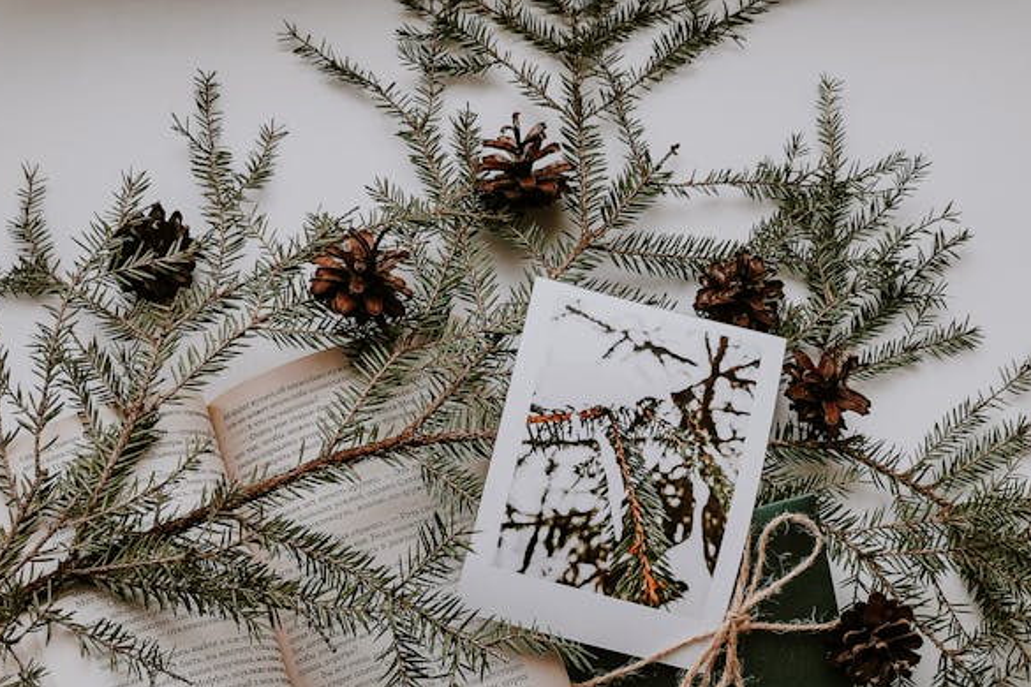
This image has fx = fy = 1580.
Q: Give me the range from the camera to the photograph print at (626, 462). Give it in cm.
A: Roughly 67.8 cm.
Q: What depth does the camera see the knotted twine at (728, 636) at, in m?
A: It's roughly 0.689 m from the lens.
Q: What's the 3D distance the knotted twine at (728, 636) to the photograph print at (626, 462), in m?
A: Around 0.089 m.
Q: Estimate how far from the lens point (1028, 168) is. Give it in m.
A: 0.760 m from the camera.
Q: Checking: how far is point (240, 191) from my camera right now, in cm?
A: That's 69.9 cm.
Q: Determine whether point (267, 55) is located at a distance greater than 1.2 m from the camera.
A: No
